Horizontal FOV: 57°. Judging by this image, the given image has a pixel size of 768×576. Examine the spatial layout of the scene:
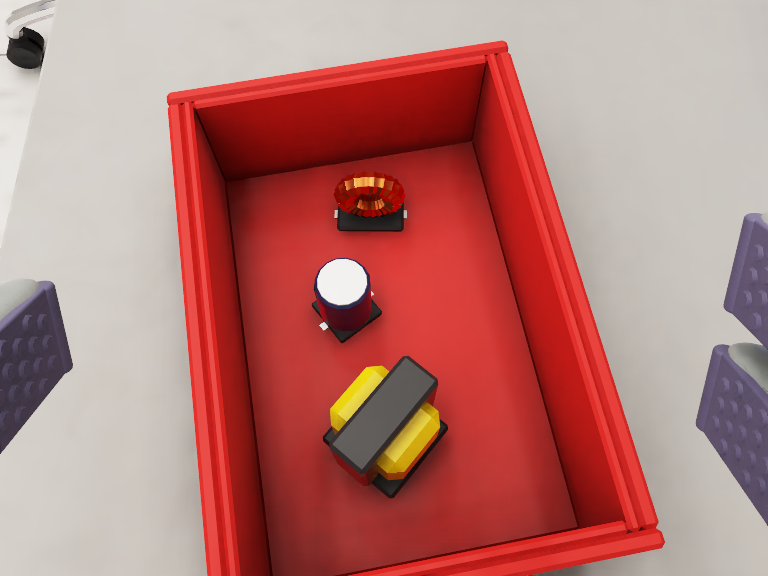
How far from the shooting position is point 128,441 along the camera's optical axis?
0.944 ft

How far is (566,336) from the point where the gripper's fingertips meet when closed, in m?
0.13

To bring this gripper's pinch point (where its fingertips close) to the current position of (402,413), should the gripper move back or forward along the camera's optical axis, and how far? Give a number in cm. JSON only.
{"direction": "forward", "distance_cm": 10.8}

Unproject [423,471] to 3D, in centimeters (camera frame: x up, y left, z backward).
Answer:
(-7.3, -1.6, -27.8)

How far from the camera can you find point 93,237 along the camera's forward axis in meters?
0.32

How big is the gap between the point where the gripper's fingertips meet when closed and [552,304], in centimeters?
13.9

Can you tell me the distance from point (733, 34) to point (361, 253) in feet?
0.75

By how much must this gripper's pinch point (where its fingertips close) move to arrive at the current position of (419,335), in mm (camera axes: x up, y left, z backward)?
(-14, -14, -169)

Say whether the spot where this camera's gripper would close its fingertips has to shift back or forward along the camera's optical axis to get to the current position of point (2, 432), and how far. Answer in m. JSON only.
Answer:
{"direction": "back", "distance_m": 0.020}

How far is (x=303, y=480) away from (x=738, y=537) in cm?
17.0

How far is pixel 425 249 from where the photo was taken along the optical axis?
0.31 m

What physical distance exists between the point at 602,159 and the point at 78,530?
0.919 feet

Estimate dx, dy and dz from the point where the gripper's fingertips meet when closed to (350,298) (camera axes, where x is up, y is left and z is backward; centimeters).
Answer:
(0.3, 1.4, -14.1)

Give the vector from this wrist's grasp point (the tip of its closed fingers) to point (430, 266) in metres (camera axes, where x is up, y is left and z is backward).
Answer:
(0.016, -0.020, -0.181)

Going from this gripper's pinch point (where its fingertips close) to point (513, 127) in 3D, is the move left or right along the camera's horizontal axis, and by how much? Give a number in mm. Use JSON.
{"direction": "right", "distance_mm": 49}

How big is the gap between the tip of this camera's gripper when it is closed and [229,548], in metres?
0.12

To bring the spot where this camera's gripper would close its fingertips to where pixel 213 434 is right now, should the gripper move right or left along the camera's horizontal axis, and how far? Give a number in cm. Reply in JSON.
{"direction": "left", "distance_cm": 5.7}

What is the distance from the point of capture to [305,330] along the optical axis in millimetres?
301

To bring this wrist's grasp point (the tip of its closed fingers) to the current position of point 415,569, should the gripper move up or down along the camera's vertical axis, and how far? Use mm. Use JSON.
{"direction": "down", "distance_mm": 79}

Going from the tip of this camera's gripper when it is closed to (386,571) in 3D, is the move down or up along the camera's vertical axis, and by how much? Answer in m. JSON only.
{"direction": "down", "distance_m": 0.079}
